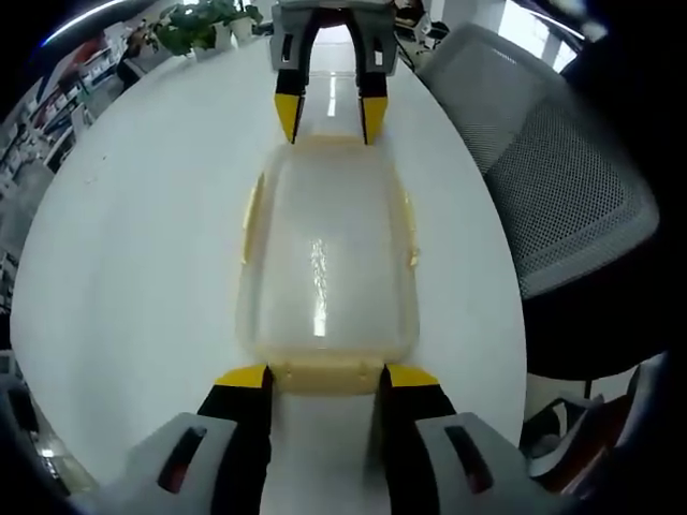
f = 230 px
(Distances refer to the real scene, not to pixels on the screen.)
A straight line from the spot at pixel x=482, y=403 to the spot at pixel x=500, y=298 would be 8 cm long.
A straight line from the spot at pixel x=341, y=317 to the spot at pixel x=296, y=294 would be 3 cm long.
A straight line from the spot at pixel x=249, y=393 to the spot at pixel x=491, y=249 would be 19 cm long.
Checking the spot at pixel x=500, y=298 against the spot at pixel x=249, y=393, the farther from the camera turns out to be the spot at pixel x=500, y=298.
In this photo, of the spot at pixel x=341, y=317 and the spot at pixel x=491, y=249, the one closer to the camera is the spot at pixel x=341, y=317.
